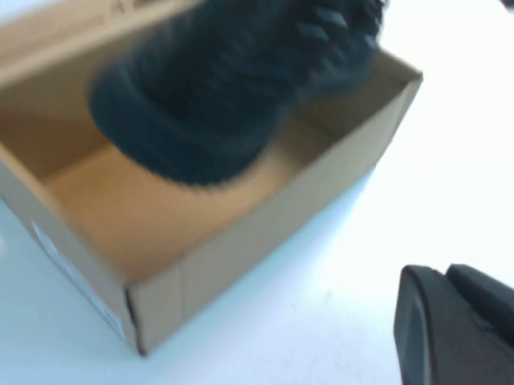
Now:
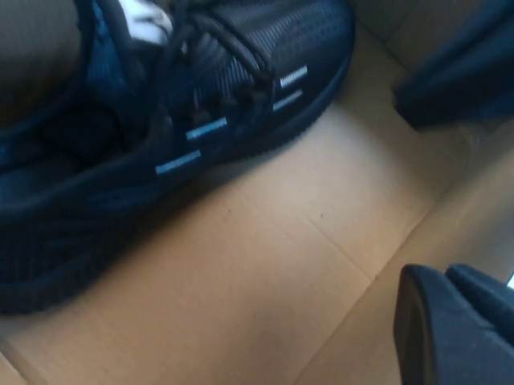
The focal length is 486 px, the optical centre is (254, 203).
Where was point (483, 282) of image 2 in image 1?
on the gripper
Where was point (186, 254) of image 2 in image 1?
[190, 225]
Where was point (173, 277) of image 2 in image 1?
[179, 236]
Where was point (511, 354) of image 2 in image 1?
on the gripper
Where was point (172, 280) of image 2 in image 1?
[179, 237]
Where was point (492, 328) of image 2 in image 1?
on the gripper
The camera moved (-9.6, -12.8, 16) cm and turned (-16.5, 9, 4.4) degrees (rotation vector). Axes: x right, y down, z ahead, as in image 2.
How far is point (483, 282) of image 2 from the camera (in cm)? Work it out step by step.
Same point in image 1: it moves with the camera, so can't triangulate
Depth ≈ 10.0 cm
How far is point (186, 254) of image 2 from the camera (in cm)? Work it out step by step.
Same point in image 1: (190, 225)
Lens distortion: small
Corrected for the turn = (190, 225) rotated by (16.5, -9, -4.4) degrees = (103, 89)
Disparity in y = 89 - 254 = -165 px
Pixels from centre = 89 - 203 = -114 px
Depth = (focal length · move down - pixels from centre · move ahead) / disparity = (486 · (-12.8) - (-114) · 16) / (-165) = (-6220.8 - (-1824)) / (-165) = -4396.8 / (-165) = 26.6 cm
